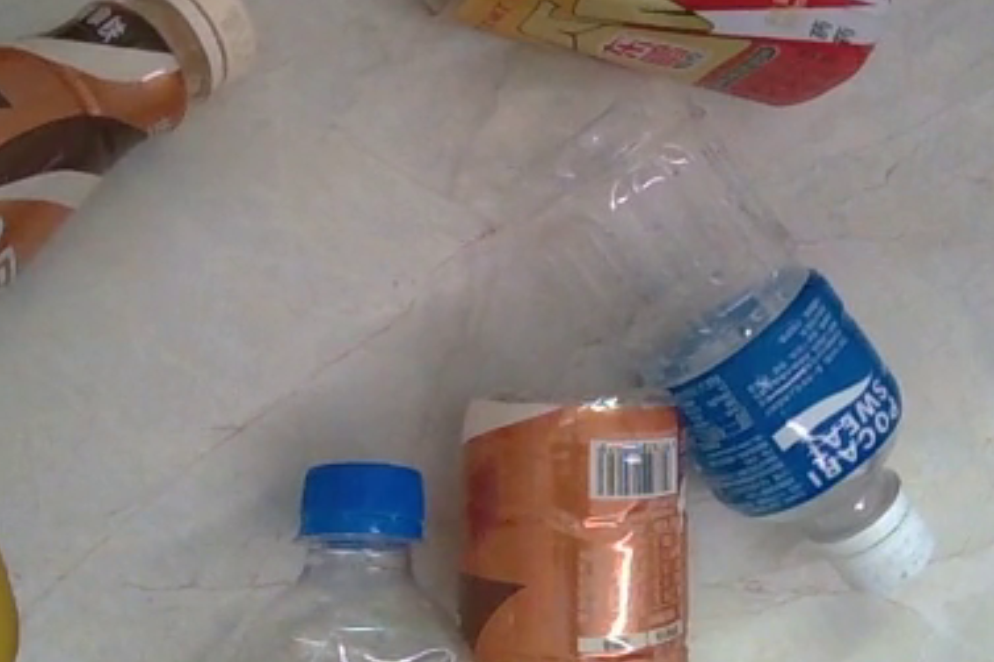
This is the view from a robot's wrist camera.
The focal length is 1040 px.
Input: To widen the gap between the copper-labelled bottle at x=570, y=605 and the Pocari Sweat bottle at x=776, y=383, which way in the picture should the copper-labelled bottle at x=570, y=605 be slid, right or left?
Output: Left.
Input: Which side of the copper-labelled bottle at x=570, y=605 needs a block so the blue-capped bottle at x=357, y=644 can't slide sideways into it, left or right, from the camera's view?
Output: Left.
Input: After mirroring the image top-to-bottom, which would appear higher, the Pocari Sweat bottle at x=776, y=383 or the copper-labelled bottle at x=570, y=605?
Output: The copper-labelled bottle.
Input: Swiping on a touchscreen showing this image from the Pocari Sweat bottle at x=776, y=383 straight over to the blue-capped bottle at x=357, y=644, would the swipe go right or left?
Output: Left.
